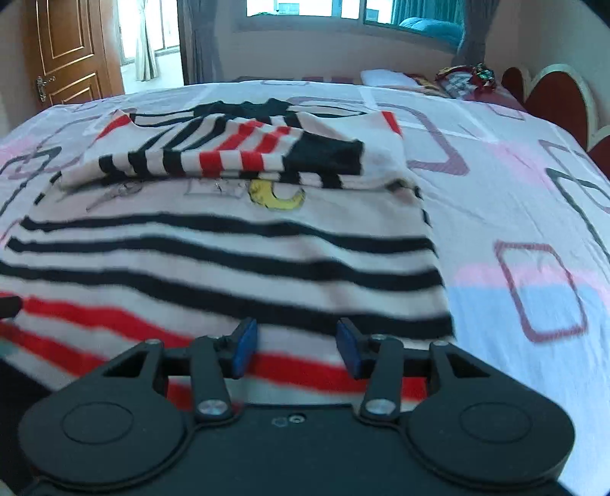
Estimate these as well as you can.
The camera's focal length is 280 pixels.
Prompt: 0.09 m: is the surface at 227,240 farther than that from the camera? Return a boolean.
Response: True

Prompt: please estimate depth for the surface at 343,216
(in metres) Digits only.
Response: 0.225

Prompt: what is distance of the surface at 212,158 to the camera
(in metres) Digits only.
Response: 0.251

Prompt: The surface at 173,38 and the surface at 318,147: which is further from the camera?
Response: surface at 173,38

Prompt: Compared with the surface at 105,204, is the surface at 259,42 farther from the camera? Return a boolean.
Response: True

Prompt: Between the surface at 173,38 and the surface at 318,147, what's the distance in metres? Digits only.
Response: 3.827

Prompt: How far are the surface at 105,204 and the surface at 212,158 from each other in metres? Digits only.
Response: 0.122

